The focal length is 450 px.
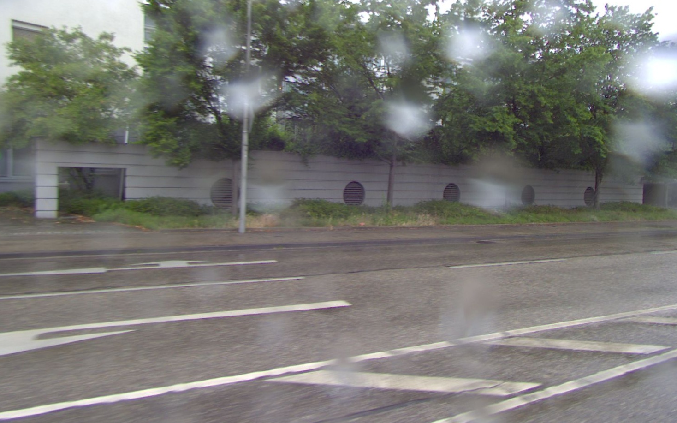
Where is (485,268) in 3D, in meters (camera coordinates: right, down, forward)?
(2.65, 0.98, 8.25)

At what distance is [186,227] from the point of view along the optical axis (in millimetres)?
11609

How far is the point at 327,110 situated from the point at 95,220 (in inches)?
283

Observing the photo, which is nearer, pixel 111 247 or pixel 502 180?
pixel 111 247

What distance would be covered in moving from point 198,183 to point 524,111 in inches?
461

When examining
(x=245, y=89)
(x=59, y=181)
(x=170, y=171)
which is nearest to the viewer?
(x=245, y=89)

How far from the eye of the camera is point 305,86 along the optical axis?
1391 cm

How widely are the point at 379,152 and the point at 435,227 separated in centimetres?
372

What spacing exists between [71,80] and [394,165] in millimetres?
11481

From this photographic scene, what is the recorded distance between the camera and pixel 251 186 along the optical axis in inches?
609

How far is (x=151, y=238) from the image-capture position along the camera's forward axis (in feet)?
32.8

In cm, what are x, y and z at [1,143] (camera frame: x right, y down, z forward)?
(-1016, -199, 1359)

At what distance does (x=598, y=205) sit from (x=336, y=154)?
1350 centimetres

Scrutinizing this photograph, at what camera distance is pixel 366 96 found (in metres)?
15.3

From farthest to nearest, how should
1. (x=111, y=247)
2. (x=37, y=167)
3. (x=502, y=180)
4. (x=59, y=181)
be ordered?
(x=502, y=180), (x=59, y=181), (x=37, y=167), (x=111, y=247)

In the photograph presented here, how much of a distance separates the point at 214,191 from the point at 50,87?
5.34 metres

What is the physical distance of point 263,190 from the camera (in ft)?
51.4

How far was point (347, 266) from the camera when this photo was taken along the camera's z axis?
17.5 metres

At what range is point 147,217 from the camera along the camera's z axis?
1189 cm

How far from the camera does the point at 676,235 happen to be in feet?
47.4

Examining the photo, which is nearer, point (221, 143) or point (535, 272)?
point (535, 272)

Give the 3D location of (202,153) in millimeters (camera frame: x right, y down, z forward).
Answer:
(-4000, -1640, 13238)
